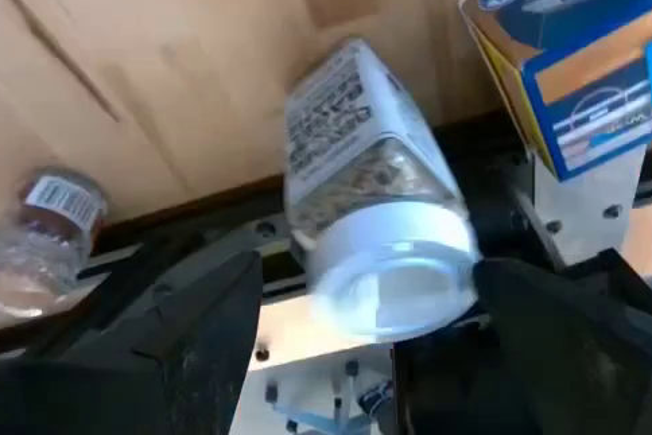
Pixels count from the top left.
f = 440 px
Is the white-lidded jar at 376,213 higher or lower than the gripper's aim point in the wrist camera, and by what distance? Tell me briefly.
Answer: 13 mm up in the wrist view.
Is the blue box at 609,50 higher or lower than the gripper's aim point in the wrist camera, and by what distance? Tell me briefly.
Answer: 51 mm up in the wrist view.
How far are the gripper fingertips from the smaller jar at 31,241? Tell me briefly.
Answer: approx 151 mm
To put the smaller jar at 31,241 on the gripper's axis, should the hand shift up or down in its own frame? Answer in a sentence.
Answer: You'd move down.
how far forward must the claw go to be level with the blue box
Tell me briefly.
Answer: Still 37 mm.
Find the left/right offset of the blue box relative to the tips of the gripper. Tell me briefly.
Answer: Probably 69 mm to the right.
